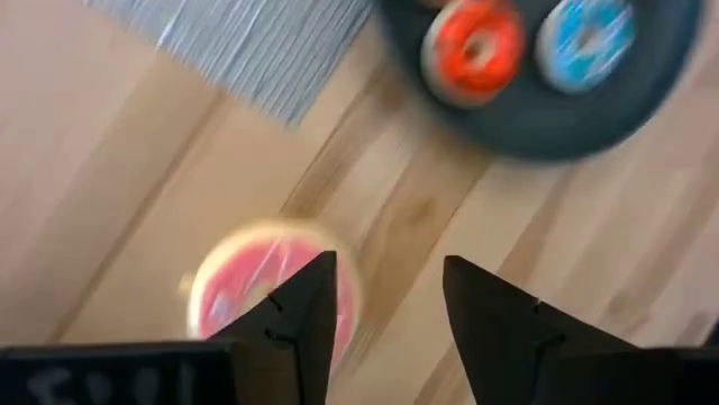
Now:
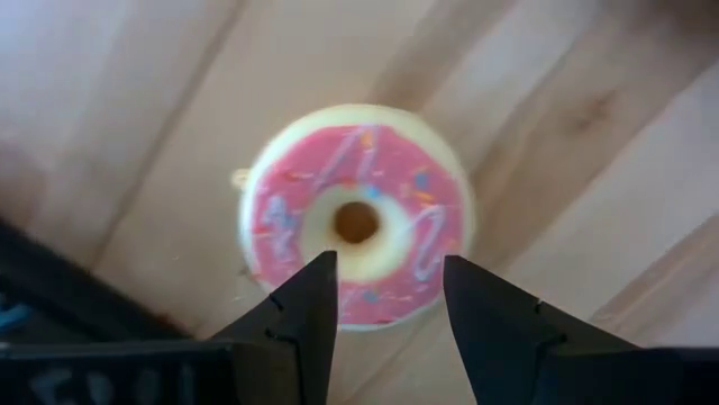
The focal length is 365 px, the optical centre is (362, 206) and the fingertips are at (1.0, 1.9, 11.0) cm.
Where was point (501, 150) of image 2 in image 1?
[371, 242]
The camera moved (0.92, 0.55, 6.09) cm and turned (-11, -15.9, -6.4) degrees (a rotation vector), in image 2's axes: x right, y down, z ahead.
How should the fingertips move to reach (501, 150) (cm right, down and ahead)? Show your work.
In image 1: (371, 242)
Lens distortion: small
With the camera's turn undone = (371, 242) rotated by (11, 15.9, 6.4) degrees = (476, 178)
Parallax in y = 178 - 150 = 28 px
Pixels from centre = 178 - 206 = -28 px
Depth = (focal length * move down - pixels from centre * move ahead) / parallax = (365 * 0.55 - (-28) * 6.09) / 28 = (200.75 - (-170.52)) / 28 = 371.27 / 28 = 13.3 cm
Right of the camera = (x - centre x) * depth / focal length = (501 - 362) * 13.3 / 365 = 5.1 cm
Down from the camera = (y - centre y) * depth / focal length = (150 - 206) * 13.3 / 365 = -2.0 cm
Offset = (right, down, depth) - fingertips = (5.1, -2.0, 13.3) - (1.0, 1.9, 11.0) = (4.1, -3.9, 2.3) cm
Is that point where the fingertips would close? no
